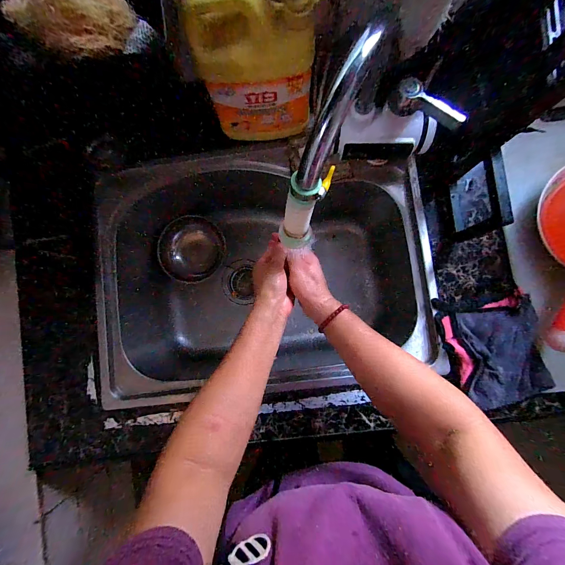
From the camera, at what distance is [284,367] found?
1.582 feet

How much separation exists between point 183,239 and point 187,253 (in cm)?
3.4

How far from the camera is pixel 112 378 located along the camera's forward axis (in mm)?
489

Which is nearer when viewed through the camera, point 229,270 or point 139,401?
point 139,401

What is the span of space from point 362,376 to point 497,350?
0.24 meters

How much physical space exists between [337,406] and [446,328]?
213 millimetres

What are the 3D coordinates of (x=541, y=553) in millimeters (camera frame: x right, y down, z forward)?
(158, 164, 173)

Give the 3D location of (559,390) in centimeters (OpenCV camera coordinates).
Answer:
(42.1, 16.5, 43.5)

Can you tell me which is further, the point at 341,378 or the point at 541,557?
the point at 341,378

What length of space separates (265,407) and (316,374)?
0.10 m

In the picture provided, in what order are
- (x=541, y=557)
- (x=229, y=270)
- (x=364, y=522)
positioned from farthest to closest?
(x=229, y=270), (x=364, y=522), (x=541, y=557)

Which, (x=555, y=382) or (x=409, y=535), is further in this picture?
(x=555, y=382)

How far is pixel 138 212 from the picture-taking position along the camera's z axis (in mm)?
561

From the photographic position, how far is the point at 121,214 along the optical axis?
53.8 cm

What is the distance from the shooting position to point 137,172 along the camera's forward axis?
0.53 m

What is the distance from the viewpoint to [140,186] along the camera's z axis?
0.54 metres

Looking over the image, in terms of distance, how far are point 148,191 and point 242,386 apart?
1.418ft

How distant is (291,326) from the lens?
0.49 metres

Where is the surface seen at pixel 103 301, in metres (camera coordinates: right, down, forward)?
(-0.310, 0.034, 0.493)

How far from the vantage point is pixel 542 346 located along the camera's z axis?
1.403 ft

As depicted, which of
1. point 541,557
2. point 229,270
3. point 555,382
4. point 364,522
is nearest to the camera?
point 541,557

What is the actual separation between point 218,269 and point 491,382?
566 mm

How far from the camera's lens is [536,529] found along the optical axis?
18.6 centimetres
